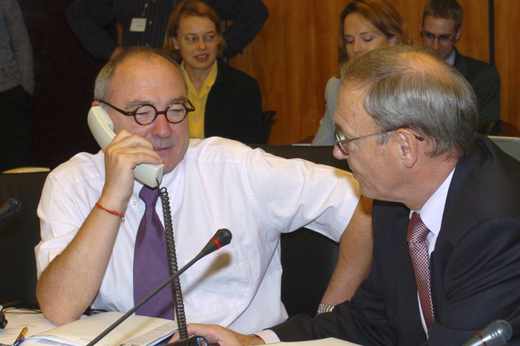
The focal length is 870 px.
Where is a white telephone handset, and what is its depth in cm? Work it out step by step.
Pixel: (106, 137)
Edges: (89, 111), (156, 185)
Apparent size = sqrt((156 - 89)^2 + (185 - 111)^2) = 100 px
Real size: about 21.9 cm
Distance = focal length * real size / apparent size = 870 * 21.9 / 100 = 190.5 cm
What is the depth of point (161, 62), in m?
1.954
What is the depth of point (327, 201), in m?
1.933
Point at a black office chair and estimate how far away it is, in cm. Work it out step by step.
Pixel: (306, 244)
Edges: (305, 313), (308, 146)
Apparent size = sqrt((308 - 305)^2 + (313 - 146)^2) = 167 px
Real size: about 39.1 cm
Distance = focal length * real size / apparent size = 870 * 39.1 / 167 = 203.7 cm
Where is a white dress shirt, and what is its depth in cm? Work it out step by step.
Pixel: (199, 215)
Edges: (43, 230), (347, 223)
Apparent size = sqrt((347 - 43)^2 + (230 - 223)^2) = 304 px
Real size: about 67.7 cm
Distance = focal length * real size / apparent size = 870 * 67.7 / 304 = 193.7 cm
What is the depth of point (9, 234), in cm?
209.1
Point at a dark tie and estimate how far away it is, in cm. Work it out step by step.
Pixel: (151, 261)
Edges: (147, 186), (155, 316)
Apparent size = sqrt((155 - 147)^2 + (316 - 186)^2) = 130 px
Real size: about 27.5 cm
Distance = focal length * real size / apparent size = 870 * 27.5 / 130 = 184.0 cm
